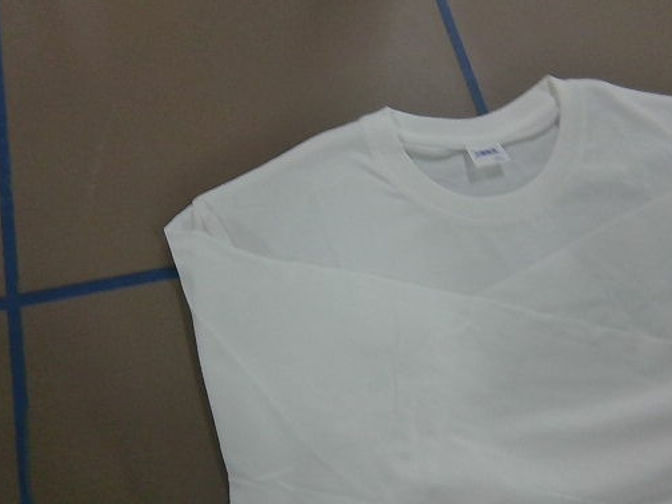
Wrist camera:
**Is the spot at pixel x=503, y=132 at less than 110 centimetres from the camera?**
yes

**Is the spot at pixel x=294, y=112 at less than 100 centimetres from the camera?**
yes

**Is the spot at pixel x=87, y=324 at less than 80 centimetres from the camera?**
yes

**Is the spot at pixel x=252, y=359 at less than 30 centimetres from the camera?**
no

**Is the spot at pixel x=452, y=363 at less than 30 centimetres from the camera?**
no

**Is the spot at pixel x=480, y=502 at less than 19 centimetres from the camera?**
no

